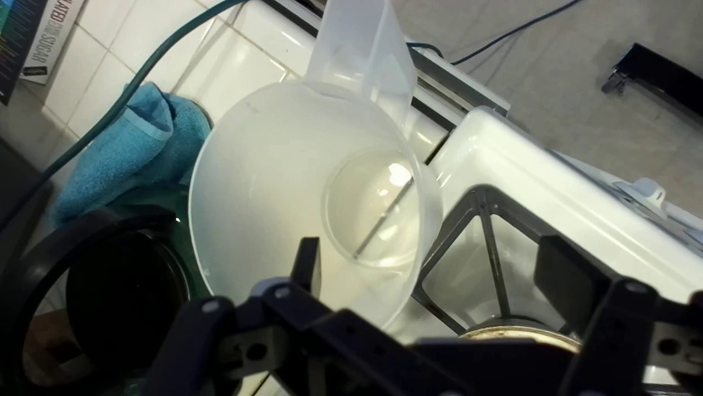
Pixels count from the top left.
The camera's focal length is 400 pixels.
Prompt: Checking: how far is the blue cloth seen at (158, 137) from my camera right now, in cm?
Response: The distance between the lens and the blue cloth seen at (158, 137) is 38.7 cm.

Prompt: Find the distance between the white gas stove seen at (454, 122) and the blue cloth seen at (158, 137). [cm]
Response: From the white gas stove seen at (454, 122) to the blue cloth seen at (158, 137) it is 28.2 cm.

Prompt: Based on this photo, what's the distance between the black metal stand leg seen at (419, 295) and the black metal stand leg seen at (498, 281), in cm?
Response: The segment joining the black metal stand leg seen at (419, 295) and the black metal stand leg seen at (498, 281) has a length of 7.0 cm.

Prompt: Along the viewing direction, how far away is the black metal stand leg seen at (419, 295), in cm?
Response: In camera coordinates, the black metal stand leg seen at (419, 295) has a depth of 36.7 cm.

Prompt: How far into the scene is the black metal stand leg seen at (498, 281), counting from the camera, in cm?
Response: The camera sees the black metal stand leg seen at (498, 281) at a depth of 34.1 cm.

